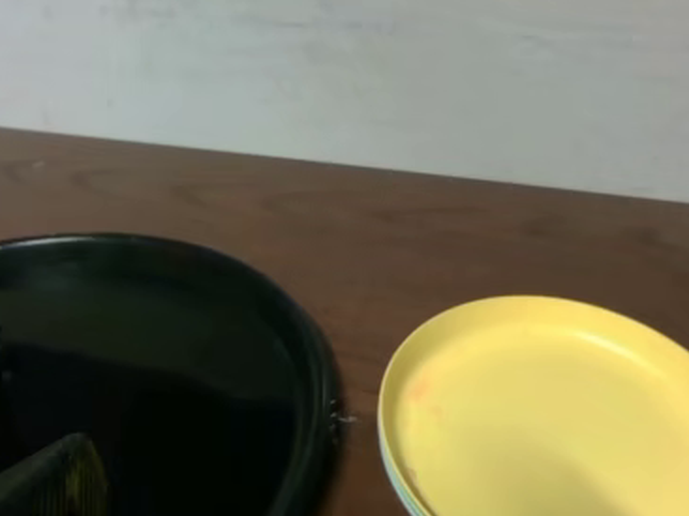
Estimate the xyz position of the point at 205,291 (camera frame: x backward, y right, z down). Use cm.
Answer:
(-43.1, -9.5, 2.3)

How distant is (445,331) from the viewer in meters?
0.354

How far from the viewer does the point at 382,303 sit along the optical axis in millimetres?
430

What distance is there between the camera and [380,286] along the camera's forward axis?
0.446m

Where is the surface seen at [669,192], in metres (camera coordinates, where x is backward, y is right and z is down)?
(-0.568, 0.316, -0.064)

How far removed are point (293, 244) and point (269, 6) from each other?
0.240 metres

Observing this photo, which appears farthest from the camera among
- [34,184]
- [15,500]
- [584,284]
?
[34,184]

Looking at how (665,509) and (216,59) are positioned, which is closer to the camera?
(665,509)

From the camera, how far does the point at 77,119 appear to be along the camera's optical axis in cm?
69.8

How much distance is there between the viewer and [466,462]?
300 millimetres

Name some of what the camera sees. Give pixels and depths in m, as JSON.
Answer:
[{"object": "yellow plate", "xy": [562, 432], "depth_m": 0.315}]

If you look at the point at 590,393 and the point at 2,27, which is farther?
the point at 2,27

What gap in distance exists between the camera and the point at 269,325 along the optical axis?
398mm

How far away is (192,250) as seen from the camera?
455mm

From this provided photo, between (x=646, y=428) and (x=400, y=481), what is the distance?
0.141 meters

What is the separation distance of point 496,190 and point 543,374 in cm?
28.3

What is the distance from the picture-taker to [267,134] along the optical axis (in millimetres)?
645

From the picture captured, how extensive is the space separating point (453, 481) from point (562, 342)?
0.118 metres
